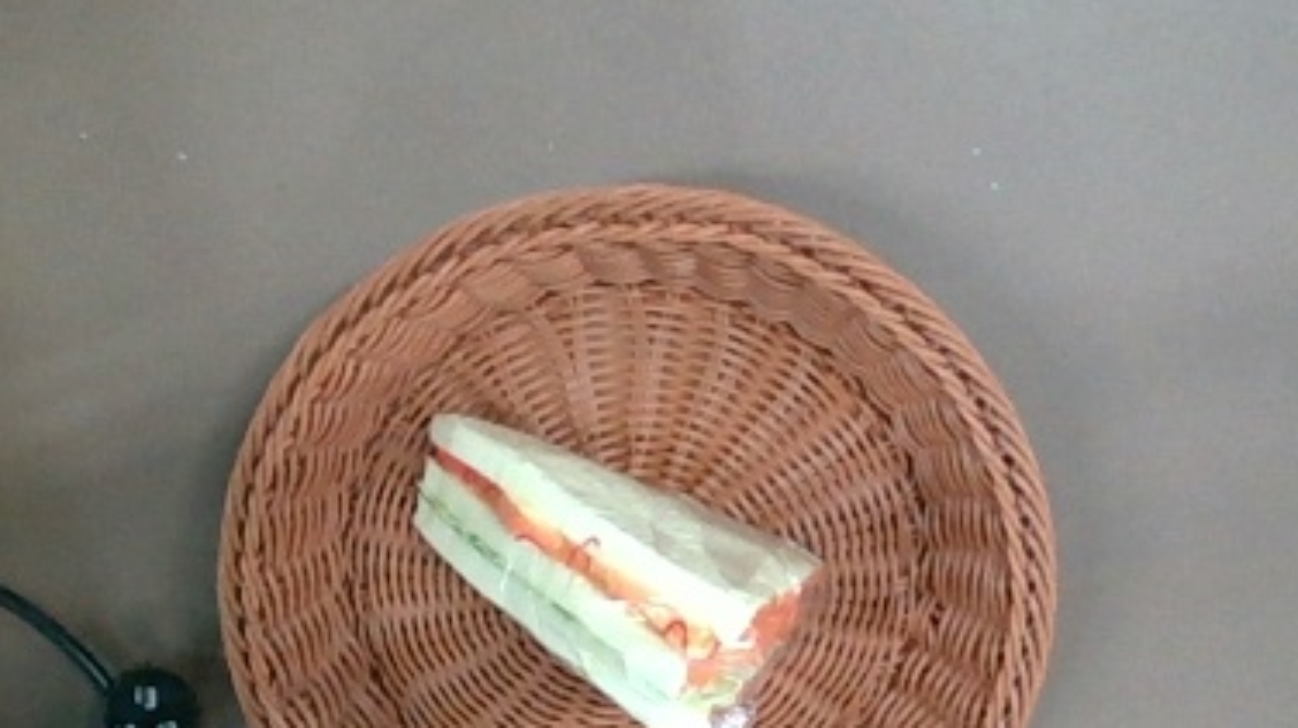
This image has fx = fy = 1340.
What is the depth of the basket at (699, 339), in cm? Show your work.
Physical size ≈ 28.8 cm
Edges: (222, 577), (1051, 577)
Apparent size = 1051 - 222 = 829 px
Depth = focal length · physical size / apparent size = 1340 · 28.8 / 829 = 46.6 cm
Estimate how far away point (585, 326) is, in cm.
48.3
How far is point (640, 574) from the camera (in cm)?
41.2
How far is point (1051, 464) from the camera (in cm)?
51.0
